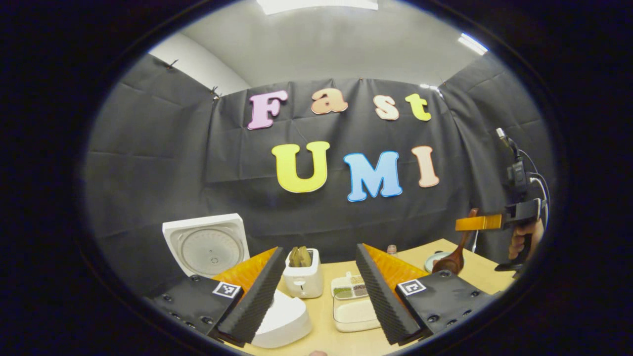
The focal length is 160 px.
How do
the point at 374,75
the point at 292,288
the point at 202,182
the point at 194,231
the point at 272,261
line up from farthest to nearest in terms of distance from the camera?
1. the point at 374,75
2. the point at 202,182
3. the point at 292,288
4. the point at 194,231
5. the point at 272,261

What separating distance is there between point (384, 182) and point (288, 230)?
670 millimetres

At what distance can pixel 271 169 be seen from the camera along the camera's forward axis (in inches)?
36.17

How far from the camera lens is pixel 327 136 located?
0.931 metres

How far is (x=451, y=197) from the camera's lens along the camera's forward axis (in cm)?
85.6

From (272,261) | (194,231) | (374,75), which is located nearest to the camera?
(272,261)

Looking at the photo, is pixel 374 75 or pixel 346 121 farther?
pixel 374 75

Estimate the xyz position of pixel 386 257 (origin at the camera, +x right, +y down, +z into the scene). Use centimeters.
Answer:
(5.8, 7.3, 10.8)

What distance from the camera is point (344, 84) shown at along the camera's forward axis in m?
0.949

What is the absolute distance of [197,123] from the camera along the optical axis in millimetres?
815

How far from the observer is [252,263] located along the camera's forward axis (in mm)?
104

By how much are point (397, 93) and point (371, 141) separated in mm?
583

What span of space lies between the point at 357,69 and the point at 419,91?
1455 mm

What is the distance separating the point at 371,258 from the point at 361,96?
1.148 metres

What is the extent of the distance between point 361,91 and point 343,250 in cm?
123.3

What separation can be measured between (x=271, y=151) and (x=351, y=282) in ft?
2.979

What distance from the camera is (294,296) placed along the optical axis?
456 millimetres

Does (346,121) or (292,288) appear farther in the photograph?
(346,121)

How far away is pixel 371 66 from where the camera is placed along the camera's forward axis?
5.648ft

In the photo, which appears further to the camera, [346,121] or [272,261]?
[346,121]

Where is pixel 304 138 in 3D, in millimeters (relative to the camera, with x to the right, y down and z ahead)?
(-75, -290, 935)

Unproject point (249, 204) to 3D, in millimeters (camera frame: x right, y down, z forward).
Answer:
(-418, 173, 903)

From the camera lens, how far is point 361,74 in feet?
6.335
